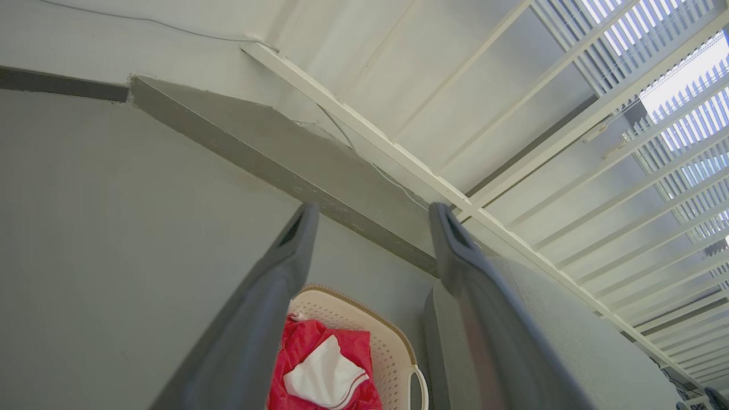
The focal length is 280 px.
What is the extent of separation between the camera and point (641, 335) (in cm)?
145.9

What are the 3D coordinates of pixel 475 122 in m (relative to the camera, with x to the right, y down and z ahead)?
(0.418, -0.267, 1.020)

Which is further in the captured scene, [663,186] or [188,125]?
[663,186]

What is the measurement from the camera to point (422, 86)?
3.163 feet

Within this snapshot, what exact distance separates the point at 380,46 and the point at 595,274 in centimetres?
136.0

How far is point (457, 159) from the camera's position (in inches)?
34.16

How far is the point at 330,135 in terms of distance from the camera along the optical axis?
1013mm

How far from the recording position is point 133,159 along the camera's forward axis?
0.553 metres

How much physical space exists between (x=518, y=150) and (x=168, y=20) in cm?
111.5

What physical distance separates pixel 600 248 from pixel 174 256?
4.831 ft

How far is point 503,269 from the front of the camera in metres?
0.638

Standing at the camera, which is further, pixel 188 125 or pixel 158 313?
pixel 188 125

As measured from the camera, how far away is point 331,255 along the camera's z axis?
740 millimetres

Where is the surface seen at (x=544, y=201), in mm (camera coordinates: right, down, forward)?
(654, 25, 983)

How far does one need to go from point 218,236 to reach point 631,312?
1.982 m

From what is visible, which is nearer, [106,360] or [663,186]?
[106,360]

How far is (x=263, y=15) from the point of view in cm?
63.0
